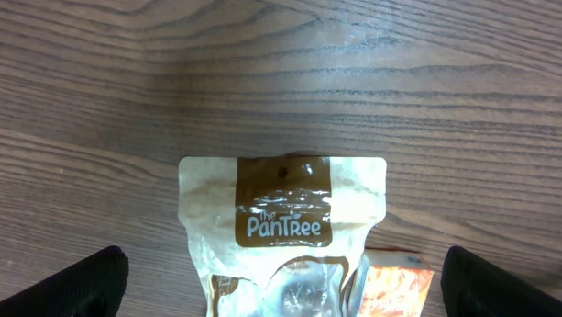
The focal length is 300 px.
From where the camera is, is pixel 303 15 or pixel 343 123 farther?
pixel 343 123

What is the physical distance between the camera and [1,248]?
0.804ft

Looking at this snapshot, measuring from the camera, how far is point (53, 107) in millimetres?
210

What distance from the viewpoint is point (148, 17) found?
193 millimetres

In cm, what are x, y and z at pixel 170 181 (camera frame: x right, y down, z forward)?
(-8.4, 1.8, 22.7)

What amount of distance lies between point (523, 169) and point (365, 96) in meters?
0.139

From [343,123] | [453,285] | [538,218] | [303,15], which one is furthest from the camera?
[538,218]

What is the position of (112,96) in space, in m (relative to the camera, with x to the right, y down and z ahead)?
(-0.119, -0.044, 0.208)

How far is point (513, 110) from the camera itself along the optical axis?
0.702 ft

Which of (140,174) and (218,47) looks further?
(140,174)

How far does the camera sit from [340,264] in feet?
0.747

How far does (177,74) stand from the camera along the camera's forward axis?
0.204 m

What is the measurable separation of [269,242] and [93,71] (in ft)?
0.556

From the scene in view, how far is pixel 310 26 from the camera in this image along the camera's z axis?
7.70 inches

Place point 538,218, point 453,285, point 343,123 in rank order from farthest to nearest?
point 538,218 > point 343,123 > point 453,285

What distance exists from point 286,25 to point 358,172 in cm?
11.4

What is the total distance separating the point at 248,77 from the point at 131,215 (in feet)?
0.471

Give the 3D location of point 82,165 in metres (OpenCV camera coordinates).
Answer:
(-0.150, 0.006, 0.223)

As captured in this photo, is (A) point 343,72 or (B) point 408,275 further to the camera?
(B) point 408,275

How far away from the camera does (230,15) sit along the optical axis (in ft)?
0.634

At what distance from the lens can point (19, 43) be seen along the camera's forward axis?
19.7cm

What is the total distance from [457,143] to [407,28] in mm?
92

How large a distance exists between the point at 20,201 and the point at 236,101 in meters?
0.190
